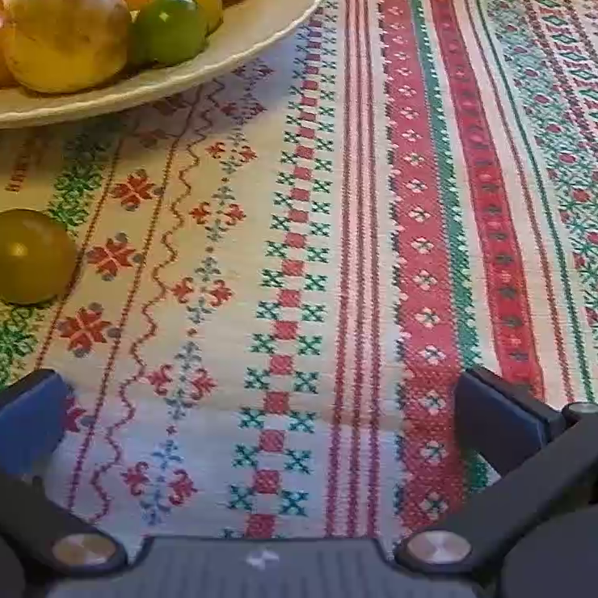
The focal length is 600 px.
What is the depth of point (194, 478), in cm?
13.8
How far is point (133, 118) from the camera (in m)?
0.233
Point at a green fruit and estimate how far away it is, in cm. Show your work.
Pixel: (24, 255)
Edge pixels: (24, 209), (24, 304)
Size in the image = 304 - 209 = 95 px
Actual size ~ 2.8 cm
Distance = focal length * actual size / size in the image = 600 * 2.8 / 95 = 17.7 cm
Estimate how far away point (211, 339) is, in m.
0.166
